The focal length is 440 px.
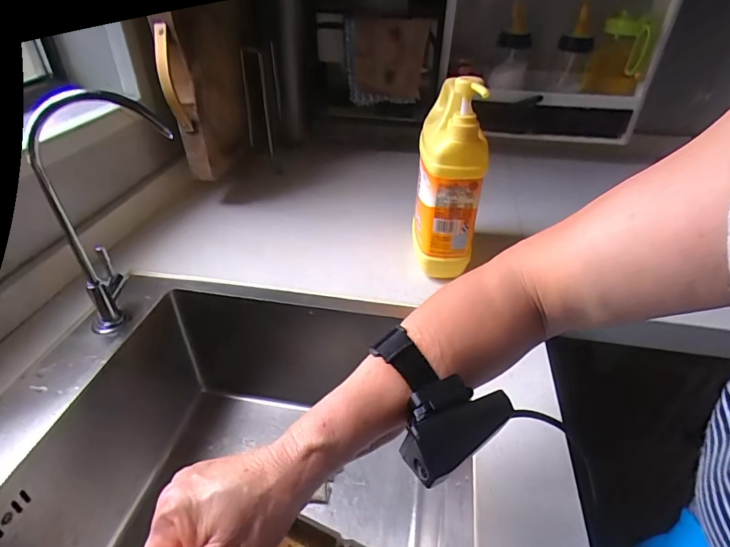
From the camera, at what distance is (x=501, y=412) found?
265 mm

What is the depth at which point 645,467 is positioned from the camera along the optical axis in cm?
67.9

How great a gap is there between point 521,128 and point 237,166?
0.66 meters

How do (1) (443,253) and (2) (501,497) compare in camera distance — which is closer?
(2) (501,497)

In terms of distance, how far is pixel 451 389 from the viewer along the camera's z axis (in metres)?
0.27

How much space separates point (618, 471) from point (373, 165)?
0.78 meters

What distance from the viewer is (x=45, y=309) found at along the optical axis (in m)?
0.52

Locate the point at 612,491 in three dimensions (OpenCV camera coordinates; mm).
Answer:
(398, 352, 706)

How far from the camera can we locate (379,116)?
1000 millimetres

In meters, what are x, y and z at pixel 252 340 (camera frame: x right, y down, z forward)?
(-0.156, 0.094, 0.611)

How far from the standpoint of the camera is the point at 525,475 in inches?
14.29

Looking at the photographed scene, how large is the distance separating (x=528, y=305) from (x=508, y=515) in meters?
0.17

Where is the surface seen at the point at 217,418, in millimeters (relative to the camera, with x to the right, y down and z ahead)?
(-213, 210, 633)

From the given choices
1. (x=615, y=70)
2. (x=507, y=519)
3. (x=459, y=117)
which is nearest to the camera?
(x=507, y=519)

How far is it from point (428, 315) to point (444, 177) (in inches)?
9.94

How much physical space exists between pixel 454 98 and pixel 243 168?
535mm

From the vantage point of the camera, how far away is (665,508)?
67.9cm

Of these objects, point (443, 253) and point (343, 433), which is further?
point (443, 253)

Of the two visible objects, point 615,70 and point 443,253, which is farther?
point 615,70

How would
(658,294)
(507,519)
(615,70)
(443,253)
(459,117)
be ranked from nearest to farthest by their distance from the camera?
(658,294) < (507,519) < (459,117) < (443,253) < (615,70)

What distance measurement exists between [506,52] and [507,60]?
0.073ft

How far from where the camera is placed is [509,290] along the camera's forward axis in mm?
294

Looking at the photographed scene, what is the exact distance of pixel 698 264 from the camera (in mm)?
205
